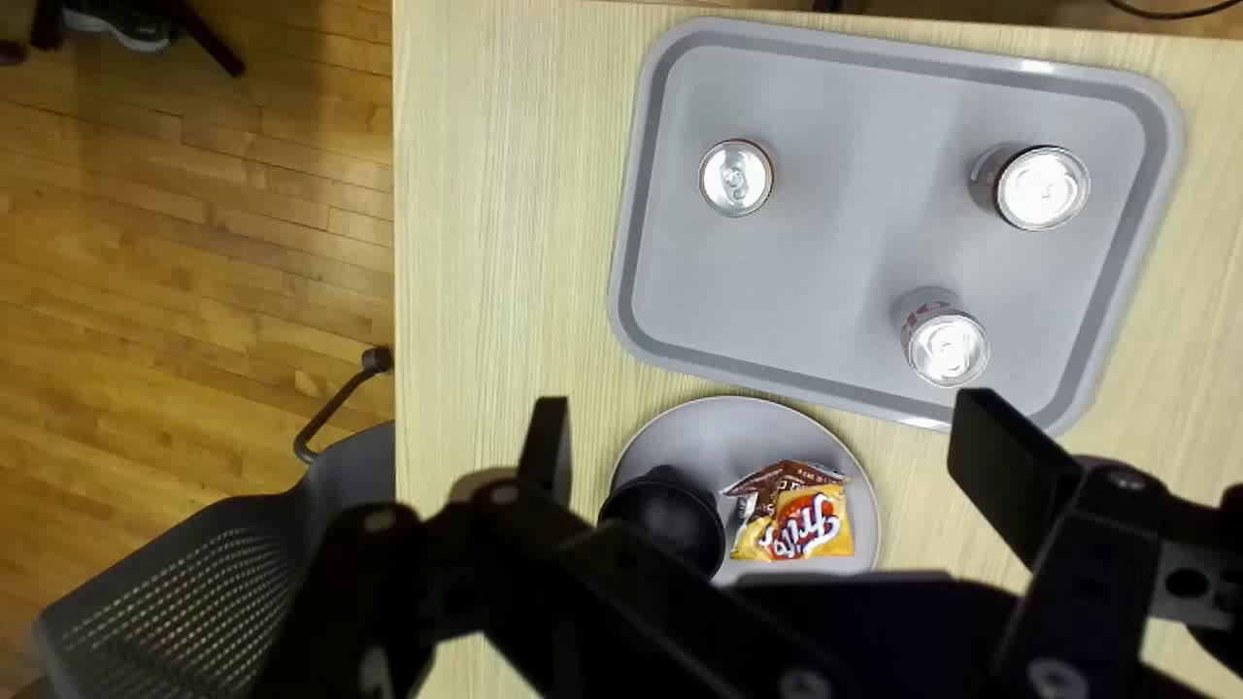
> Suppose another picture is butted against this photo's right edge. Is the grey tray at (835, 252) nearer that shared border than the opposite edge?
yes
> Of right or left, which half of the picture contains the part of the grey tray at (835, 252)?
right
